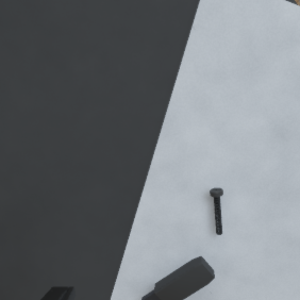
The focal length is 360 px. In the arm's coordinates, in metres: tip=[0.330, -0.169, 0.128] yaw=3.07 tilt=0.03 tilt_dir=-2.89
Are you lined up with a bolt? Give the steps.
Bolt: pixel (217, 208)
Spot straight below the gripper: (188, 210)
Offset right in the picture ≈ 0.016 m
Offset up in the picture ≈ 0.004 m
Picture right, in the arm's axes = (cos(yaw), sin(yaw)) = (cos(3.07), sin(3.07)) = (-0.997, 0.072)
Picture up, in the arm's axes = (-sin(yaw), cos(yaw)) = (-0.072, -0.997)
Move = offset right × picture right + offset up × picture up = 0.016 × (-0.997, 0.072) + 0.004 × (-0.072, -0.997) = (-0.016, -0.003) m
New position = tip + move = (0.330, -0.169) + (-0.016, -0.003) = (0.314, -0.172) m
Distance to move = √((-0.016)² + (-0.003)²) = 0.016 m
Lined up (within 0.02 m)? 0.016 < 0.02, so yes
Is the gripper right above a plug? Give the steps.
Plug: pixel (179, 284)
Spot straight below the gripper: (188, 210)
Offset right in the picture ≈ -0.006 m
Offset up in the picture ≈ -0.045 m
Picture right, in the arm's axes = (cos(yaw), sin(yaw)) = (cos(3.07), sin(3.07)) = (-0.997, 0.072)
Picture up, in the arm's axes = (-sin(yaw), cos(yaw)) = (-0.072, -0.997)
Move = offset right × picture right + offset up × picture up = -0.006 × (-0.997, 0.072) + (-0.045) × (-0.072, -0.997) = (0.009, 0.044) m
New position = tip + move = (0.330, -0.169) + (0.009, 0.044) = (0.339, -0.125) m
Distance to move = √(0.009² + 0.044²) = 0.045 m
Lined up (within 0.02 m)? 0.045 ≥ 0.02, so no
